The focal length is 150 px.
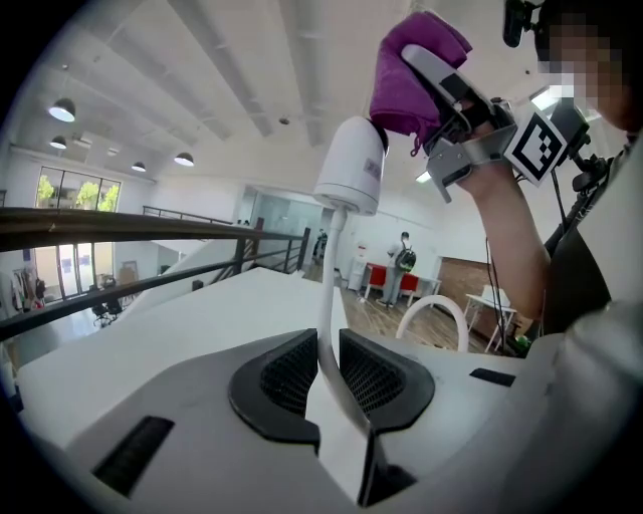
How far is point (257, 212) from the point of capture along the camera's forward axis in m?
6.38

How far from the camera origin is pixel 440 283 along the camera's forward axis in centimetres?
400.7

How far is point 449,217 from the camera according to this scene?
3.88m

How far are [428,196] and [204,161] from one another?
804.3 cm

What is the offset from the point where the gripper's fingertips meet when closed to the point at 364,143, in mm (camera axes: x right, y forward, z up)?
(33, 32, 178)

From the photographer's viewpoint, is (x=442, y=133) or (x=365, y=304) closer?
(x=442, y=133)

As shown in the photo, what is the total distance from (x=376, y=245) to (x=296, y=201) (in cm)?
403.8

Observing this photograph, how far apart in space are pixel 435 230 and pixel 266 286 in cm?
527.0

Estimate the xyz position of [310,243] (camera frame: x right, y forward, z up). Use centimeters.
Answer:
(-70.2, 654.2, 56.3)

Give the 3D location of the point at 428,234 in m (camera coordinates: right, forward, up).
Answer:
(3.229, 4.296, 0.702)

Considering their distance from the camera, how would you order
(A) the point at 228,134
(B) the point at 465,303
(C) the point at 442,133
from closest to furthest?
1. (C) the point at 442,133
2. (B) the point at 465,303
3. (A) the point at 228,134

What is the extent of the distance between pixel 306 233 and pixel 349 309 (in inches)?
101.08

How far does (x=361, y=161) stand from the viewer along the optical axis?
14.2 centimetres

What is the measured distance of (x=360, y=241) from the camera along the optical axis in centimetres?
441.9

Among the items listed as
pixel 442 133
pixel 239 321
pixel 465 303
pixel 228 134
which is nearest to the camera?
pixel 442 133

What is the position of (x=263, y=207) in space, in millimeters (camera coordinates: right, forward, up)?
(-2902, 6472, 2254)

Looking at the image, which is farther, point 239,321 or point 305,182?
point 305,182

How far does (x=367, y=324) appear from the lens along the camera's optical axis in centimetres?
250.4

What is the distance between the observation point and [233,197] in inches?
176.40

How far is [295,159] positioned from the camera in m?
4.25

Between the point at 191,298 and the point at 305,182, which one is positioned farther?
the point at 305,182

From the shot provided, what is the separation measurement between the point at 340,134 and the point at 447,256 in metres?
5.12

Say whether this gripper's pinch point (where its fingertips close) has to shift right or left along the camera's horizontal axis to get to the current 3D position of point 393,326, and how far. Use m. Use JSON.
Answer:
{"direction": "right", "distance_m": 1.218}

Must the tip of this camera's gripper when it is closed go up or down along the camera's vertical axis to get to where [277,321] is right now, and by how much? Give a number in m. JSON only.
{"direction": "down", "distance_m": 0.185}

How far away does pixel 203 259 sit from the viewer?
246.3 centimetres

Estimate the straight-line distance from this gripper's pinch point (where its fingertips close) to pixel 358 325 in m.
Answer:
2.63

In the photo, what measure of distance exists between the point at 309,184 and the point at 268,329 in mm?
4615
